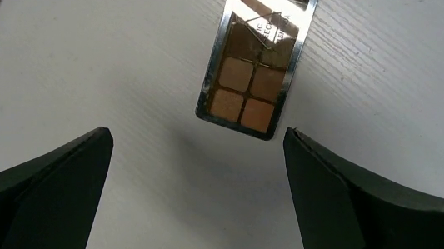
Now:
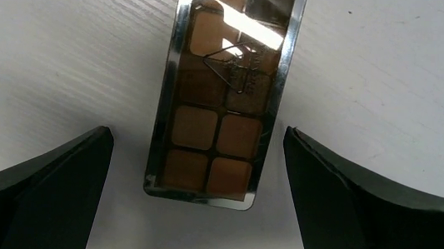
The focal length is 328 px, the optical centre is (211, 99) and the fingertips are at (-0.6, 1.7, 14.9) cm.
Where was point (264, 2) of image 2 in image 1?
out of view
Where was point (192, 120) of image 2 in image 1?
[235, 69]
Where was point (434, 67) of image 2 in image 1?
[435, 45]
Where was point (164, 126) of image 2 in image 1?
[215, 70]
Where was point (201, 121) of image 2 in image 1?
[241, 70]
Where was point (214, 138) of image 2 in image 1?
[249, 83]
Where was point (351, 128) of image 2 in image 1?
[355, 87]
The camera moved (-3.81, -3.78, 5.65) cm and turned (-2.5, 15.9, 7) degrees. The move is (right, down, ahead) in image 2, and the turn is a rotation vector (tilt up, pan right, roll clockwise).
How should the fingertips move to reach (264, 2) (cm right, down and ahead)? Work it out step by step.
Match in image 1: out of view, so can't triangulate
Depth ≈ 14.0 cm
Right of the camera = (x - centre x) * depth / focal length = (264 - 211) * 14.0 / 328 = 2.3 cm
Down from the camera = (y - centre y) * depth / focal length = (2 - 99) * 14.0 / 328 = -4.1 cm
From the fingertips = (right, down, depth) - fingertips = (2.3, -4.1, 14.0) - (-0.6, 1.7, 14.9) = (2.9, -5.8, -0.9) cm
If I closed now, would that point be between the fingertips? no
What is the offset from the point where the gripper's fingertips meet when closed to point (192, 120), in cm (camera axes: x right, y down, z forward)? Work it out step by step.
Match in image 1: (235, 69)
Lens distortion: small
Corrected for the turn = (235, 69) rotated by (2.5, -15.9, -7) degrees = (138, 57)
Disparity in y = 57 - 120 = -63 px
Pixels from centre = 57 - 99 = -42 px
Depth = (focal length * move down - pixels from centre * move ahead) / disparity = (328 * (-3.78) - (-42) * 5.65) / (-63) = (-1239.84 - (-237.3)) / (-63) = -1002.54 / (-63) = 15.9 cm
Right of the camera = (x - centre x) * depth / focal length = (192 - 211) * 15.9 / 328 = -0.9 cm
Down from the camera = (y - centre y) * depth / focal length = (120 - 99) * 15.9 / 328 = 1.0 cm
From the fingertips = (right, down, depth) - fingertips = (-0.9, 1.0, 15.9) - (-0.6, 1.7, 14.9) = (-0.3, -0.7, 1.0) cm
If I closed now, would that point be between the fingertips? maybe
